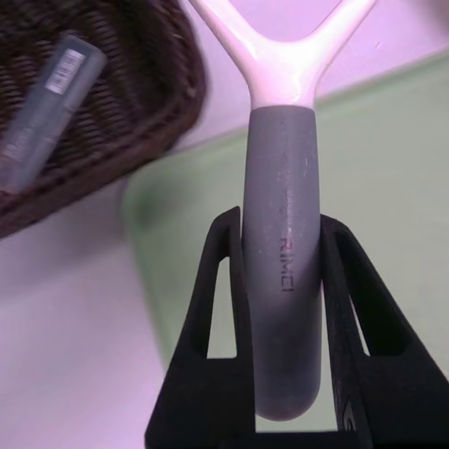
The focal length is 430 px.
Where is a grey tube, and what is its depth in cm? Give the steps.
Pixel: (46, 113)
Opposite edges: (23, 104), (65, 129)
Span in pixels = √((65 - 23)² + (129 - 104)²) = 49 px
Physical span ≈ 3.4 cm
Distance = focal length × physical span / span in pixels = 430 × 3.4 / 49 = 29.8 cm
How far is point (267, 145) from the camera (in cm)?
10.2
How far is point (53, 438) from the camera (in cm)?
31.7
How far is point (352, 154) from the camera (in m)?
0.310
